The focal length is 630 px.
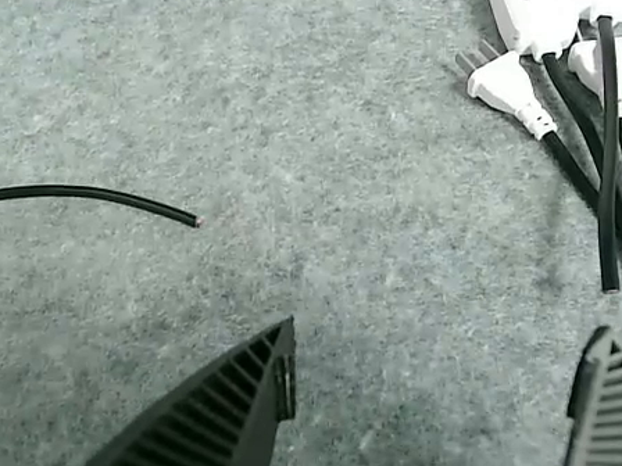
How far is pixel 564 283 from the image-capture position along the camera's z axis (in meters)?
0.217

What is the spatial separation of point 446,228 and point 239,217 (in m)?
0.081

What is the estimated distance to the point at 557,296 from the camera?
215 mm

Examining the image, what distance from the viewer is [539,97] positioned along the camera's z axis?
260mm

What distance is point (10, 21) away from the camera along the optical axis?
332 millimetres

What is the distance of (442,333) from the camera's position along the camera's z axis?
21.3 centimetres

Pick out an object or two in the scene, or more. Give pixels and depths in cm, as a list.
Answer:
- fuzzy grey counter (165, 52): 30.5 cm

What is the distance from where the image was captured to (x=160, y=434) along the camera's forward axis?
95 mm

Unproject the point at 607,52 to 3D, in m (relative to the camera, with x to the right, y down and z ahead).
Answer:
(0.115, -0.070, 0.243)

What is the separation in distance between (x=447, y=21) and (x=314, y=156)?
0.309ft

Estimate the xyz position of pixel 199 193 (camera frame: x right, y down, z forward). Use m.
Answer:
(-0.046, -0.016, 0.259)

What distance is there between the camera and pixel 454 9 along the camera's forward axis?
0.293 metres

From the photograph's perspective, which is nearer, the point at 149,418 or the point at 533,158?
the point at 149,418

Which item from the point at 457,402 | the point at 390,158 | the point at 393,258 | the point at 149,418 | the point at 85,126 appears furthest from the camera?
the point at 85,126

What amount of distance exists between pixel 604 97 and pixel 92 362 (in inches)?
8.43

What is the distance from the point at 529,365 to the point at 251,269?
10.4 cm

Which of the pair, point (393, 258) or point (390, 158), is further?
point (390, 158)

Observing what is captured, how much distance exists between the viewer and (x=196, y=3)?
1.047 ft
